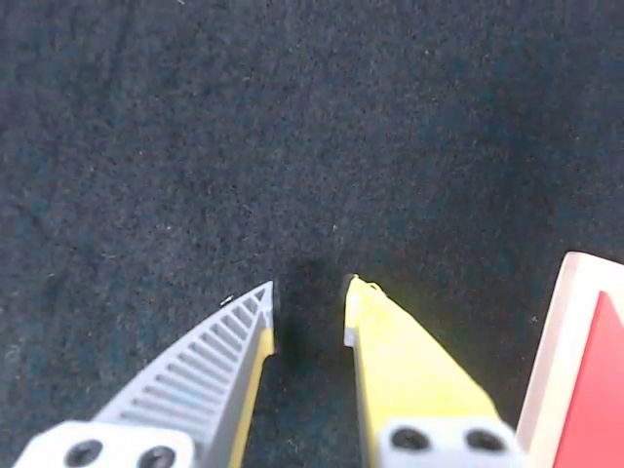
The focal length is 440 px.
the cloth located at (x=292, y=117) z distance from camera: 142 millimetres
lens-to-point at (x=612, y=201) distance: 155 millimetres
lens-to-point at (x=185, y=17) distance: 137 millimetres
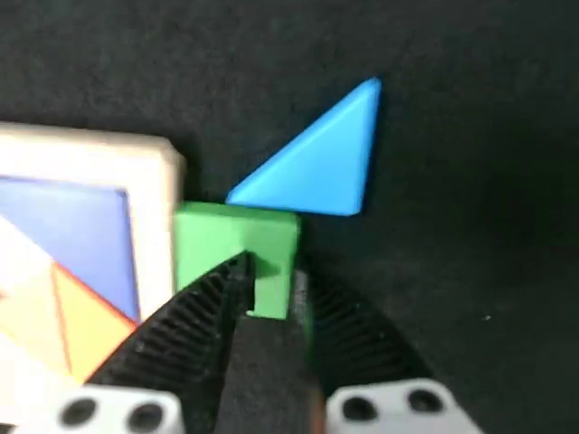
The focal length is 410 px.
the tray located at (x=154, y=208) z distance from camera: 111 millimetres
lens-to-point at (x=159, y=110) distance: 103 millimetres
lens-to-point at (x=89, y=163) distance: 106 millimetres
